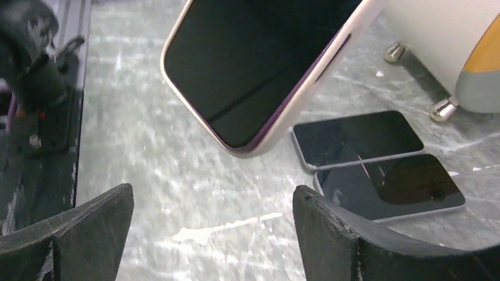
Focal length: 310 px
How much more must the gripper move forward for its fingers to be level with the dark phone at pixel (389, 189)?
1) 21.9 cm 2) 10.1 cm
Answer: 2
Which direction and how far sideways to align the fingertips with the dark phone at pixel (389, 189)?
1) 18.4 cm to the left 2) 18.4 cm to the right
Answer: 2
